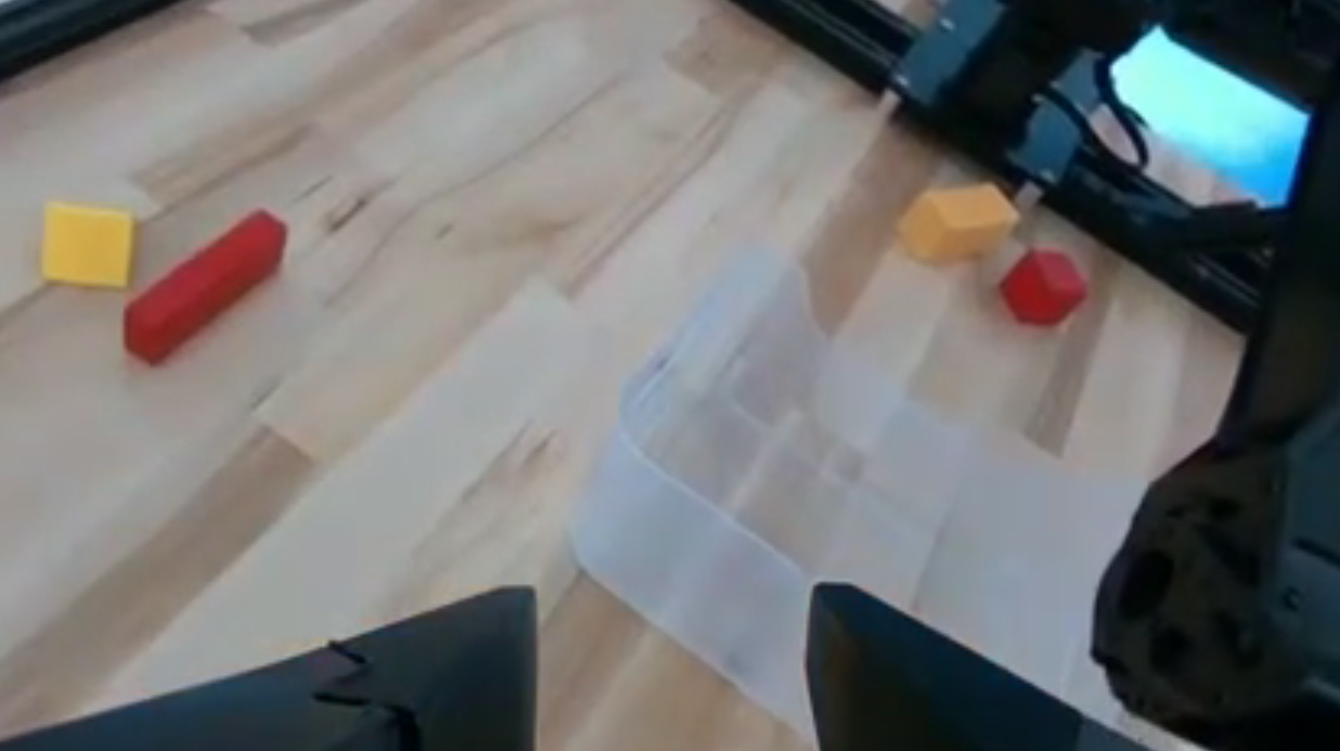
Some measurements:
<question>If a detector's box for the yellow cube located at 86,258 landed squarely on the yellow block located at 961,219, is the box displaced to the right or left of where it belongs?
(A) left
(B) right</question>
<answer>(B) right</answer>
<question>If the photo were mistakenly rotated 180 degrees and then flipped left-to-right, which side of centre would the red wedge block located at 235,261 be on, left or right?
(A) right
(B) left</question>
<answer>(B) left</answer>
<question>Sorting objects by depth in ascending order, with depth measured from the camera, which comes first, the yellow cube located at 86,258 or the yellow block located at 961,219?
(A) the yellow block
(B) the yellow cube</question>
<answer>(B) the yellow cube</answer>
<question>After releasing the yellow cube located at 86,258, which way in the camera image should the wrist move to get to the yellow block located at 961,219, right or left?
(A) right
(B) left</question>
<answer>(A) right</answer>
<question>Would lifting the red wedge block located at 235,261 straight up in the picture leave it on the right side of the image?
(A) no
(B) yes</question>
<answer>(A) no</answer>
